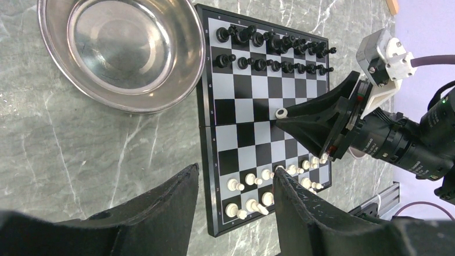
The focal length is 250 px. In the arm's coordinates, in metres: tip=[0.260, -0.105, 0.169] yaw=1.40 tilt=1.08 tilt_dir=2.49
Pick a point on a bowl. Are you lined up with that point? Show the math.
Bowl: pixel (122, 52)
Going straight down, the gripper lands at: (142, 157)
Offset right in the image ≈ -0.024 m
Offset up in the image ≈ 0.105 m
Image right, in the arm's axes = (cos(yaw), sin(yaw)) = (cos(1.40), sin(1.40)) = (0.170, 0.985)
Image up, in the arm's axes = (-sin(yaw), cos(yaw)) = (-0.985, 0.170)
Move = offset right × image right + offset up × image up = -0.024 × (0.170, 0.985) + 0.105 × (-0.985, 0.170) = (-0.108, -0.006) m
Goal = tip + move = (0.260, -0.105) + (-0.108, -0.006) = (0.152, -0.111) m
Distance to move = √((-0.108)² + (-0.006)²) = 0.108 m
Lined up (within 0.02 m)? 0.108 ≥ 0.02, so no
